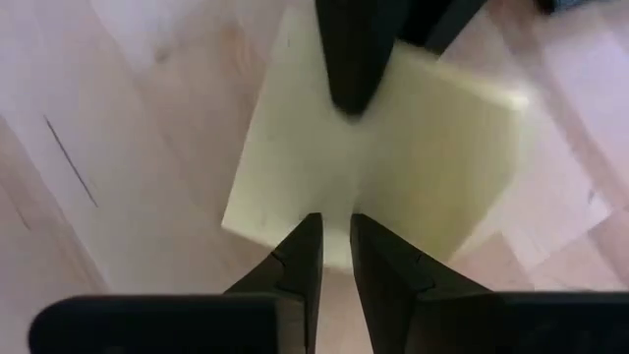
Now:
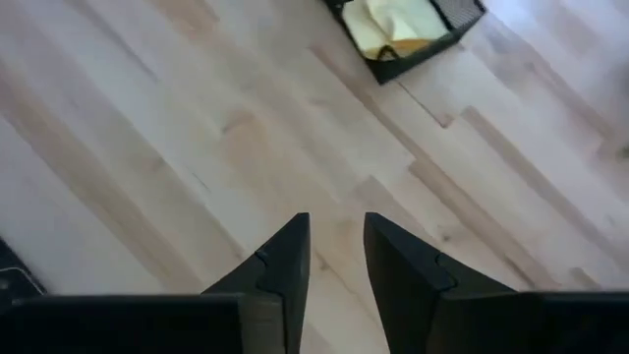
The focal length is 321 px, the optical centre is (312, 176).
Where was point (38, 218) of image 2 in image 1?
out of view
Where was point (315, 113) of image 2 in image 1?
hidden
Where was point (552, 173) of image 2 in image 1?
out of view
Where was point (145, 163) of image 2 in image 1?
out of view
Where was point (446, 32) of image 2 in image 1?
out of view
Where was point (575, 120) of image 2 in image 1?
out of view
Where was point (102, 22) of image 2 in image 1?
out of view
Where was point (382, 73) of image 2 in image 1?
out of view
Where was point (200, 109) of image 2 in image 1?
out of view
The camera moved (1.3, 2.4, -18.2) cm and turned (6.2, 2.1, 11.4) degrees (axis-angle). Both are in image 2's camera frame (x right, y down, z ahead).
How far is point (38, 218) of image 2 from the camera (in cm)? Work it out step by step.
In image 1: out of view, so can't triangulate
Estimated depth ≈ 27.0 cm
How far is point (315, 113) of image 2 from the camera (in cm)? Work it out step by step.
In image 1: hidden, so can't triangulate
Estimated depth ≈ 31.0 cm
